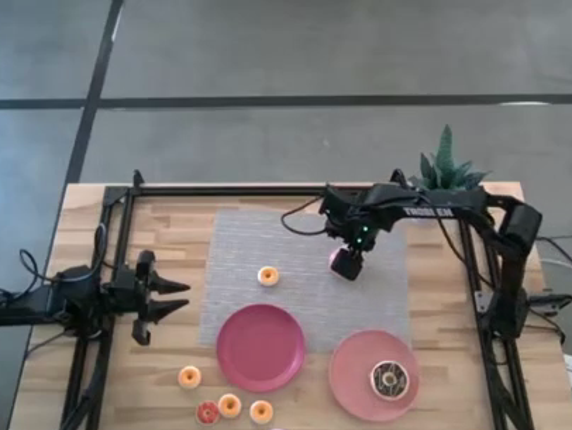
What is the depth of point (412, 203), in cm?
79.5
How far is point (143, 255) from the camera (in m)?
0.90
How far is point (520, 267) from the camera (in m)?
0.77
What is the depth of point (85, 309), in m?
0.86
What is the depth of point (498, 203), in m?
0.75
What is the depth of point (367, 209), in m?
0.85
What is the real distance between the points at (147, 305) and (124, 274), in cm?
7.7
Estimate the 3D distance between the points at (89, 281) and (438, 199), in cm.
62.4
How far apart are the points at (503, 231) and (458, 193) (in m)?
0.09
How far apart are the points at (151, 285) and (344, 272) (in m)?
0.41
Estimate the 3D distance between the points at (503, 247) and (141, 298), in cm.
65.9
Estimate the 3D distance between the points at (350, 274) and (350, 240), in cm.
7.8
